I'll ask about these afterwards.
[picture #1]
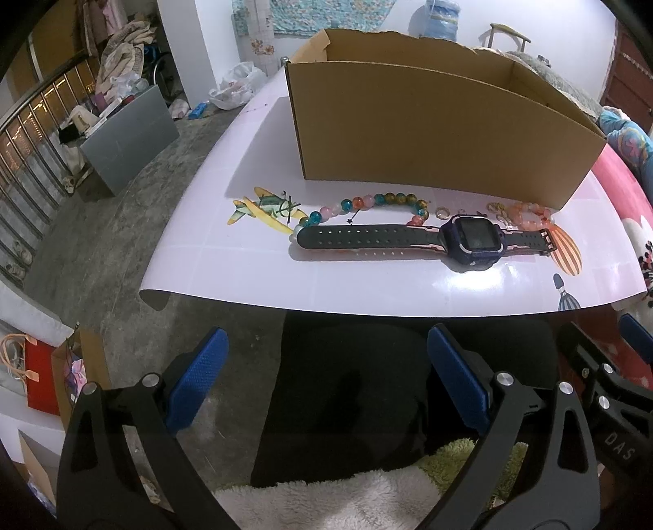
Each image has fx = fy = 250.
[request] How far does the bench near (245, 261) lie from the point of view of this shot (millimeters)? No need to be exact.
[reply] 181
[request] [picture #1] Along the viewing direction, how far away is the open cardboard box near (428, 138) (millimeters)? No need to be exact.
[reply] 162
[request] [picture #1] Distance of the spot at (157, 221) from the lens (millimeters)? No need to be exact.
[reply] 840
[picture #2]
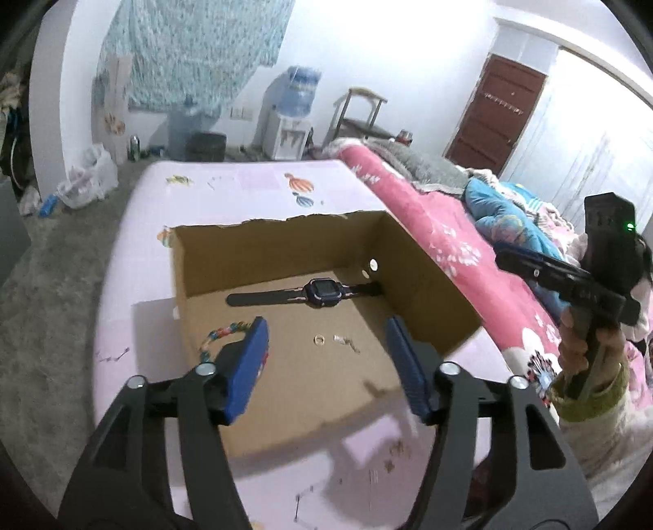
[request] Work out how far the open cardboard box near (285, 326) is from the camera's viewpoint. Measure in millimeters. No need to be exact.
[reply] 301
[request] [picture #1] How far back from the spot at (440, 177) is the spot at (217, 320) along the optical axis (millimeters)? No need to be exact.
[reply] 449
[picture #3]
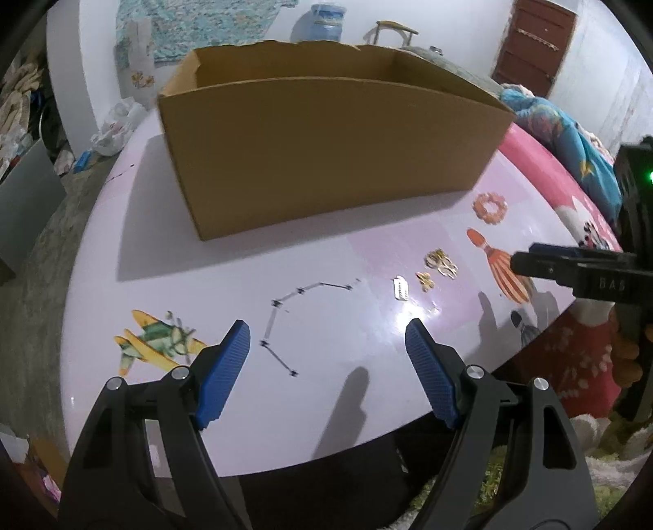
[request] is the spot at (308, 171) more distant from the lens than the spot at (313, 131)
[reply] Yes
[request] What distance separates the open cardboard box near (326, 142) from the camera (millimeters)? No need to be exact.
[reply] 139
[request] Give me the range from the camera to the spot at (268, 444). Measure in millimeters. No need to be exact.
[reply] 105
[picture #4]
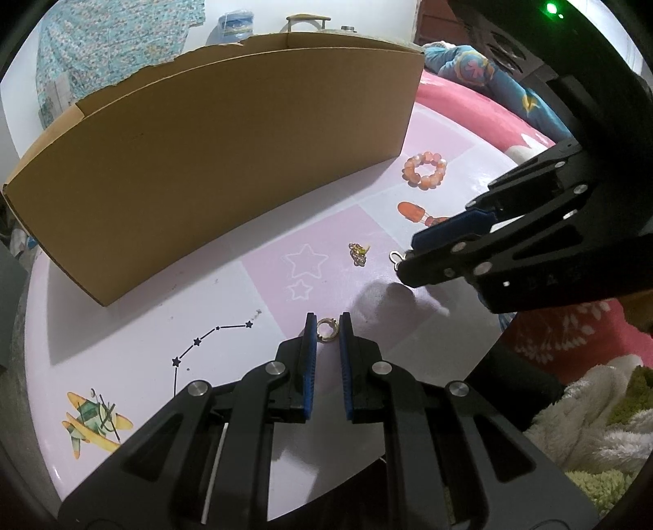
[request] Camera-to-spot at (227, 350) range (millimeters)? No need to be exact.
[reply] 117
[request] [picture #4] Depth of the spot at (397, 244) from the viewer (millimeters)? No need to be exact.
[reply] 165
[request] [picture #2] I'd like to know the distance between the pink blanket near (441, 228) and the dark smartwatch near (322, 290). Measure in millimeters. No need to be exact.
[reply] 373
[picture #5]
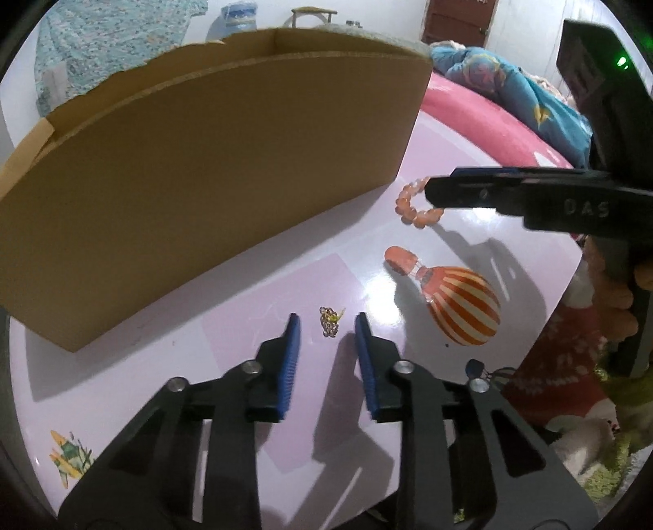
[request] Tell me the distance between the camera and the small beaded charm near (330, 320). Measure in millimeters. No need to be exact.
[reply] 132
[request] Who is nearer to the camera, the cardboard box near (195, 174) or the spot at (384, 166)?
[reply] cardboard box near (195, 174)
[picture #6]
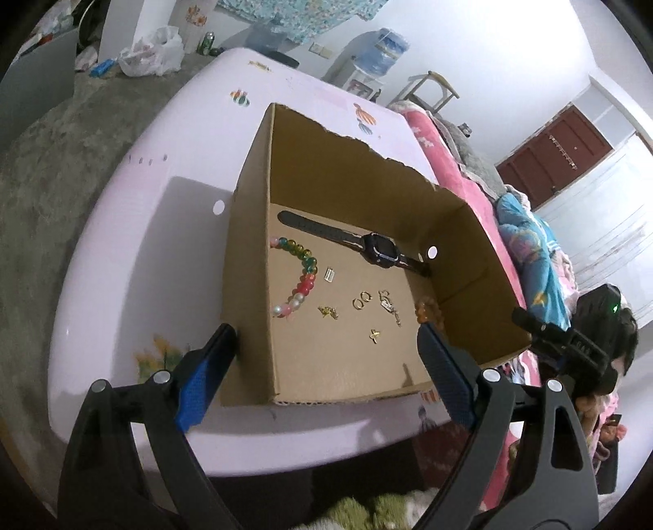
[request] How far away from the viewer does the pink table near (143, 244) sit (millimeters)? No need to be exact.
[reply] 174
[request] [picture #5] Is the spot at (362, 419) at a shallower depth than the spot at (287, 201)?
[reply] Yes
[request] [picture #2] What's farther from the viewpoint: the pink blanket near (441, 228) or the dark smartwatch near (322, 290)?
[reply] pink blanket
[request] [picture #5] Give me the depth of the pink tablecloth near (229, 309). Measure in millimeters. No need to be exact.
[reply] 129
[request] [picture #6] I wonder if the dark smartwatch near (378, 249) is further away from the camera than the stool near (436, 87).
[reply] No
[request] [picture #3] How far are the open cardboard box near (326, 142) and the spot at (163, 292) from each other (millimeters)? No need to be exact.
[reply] 144
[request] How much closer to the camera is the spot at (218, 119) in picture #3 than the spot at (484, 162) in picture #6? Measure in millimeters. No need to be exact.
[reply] 680
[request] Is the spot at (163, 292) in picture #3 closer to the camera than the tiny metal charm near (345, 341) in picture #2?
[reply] Yes
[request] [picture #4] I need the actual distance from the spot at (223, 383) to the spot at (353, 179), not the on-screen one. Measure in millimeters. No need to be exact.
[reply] 178
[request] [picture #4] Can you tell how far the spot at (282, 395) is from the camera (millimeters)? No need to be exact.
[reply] 70
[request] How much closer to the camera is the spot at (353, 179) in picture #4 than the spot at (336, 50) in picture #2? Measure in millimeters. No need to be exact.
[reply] 1244
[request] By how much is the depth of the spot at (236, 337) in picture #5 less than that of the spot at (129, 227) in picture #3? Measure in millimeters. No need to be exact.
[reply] 43
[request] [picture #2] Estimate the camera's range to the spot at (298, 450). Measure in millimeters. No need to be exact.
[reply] 198
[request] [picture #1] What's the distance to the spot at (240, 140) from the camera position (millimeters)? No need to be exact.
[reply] 265
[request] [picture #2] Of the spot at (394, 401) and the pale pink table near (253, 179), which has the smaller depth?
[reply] spot at (394, 401)
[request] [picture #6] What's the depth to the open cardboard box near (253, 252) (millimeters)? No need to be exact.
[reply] 122
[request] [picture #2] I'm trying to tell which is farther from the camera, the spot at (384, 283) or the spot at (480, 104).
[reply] spot at (480, 104)
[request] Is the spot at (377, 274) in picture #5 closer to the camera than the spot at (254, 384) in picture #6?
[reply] No
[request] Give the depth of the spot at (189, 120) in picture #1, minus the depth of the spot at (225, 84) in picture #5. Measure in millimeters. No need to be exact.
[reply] 1231
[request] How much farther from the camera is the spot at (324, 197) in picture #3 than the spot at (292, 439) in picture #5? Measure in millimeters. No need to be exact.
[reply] 87
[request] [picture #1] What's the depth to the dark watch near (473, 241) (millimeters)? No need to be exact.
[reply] 161
